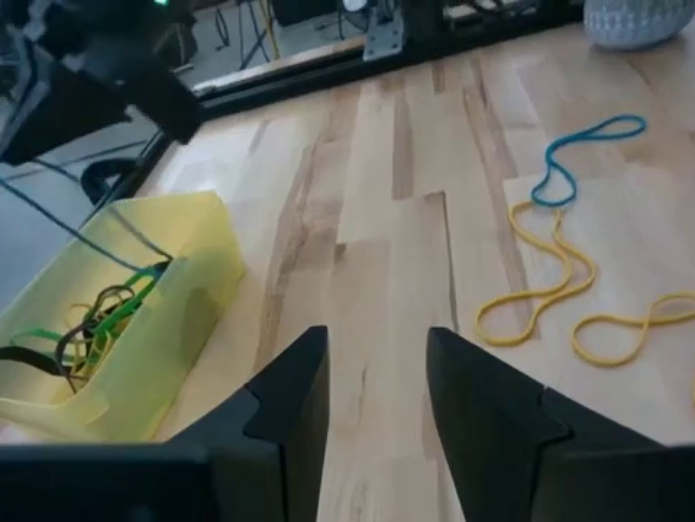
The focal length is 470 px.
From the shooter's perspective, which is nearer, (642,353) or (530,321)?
(642,353)

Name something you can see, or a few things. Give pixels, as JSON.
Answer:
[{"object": "thin blue band", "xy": [73, 218]}]

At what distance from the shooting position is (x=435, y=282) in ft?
1.017

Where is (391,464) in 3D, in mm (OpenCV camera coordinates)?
(21, 100, 229)

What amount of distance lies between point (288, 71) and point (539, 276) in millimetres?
497

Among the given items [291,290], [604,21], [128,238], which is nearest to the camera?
[291,290]

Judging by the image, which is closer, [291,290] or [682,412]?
[682,412]

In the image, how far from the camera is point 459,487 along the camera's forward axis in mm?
87

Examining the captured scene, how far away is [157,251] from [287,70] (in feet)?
1.216

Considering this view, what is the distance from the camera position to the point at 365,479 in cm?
22.7

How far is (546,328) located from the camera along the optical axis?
0.853 ft

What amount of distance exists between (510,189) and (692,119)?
5.71 inches

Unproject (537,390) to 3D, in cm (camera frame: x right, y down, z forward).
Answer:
(3.0, 2.0, 7.4)

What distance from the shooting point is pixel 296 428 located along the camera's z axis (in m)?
0.064

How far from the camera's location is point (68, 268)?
1.183 feet

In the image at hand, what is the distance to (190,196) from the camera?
35.8 cm

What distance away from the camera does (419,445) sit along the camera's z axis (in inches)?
9.12

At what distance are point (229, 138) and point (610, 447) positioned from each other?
1.939 feet
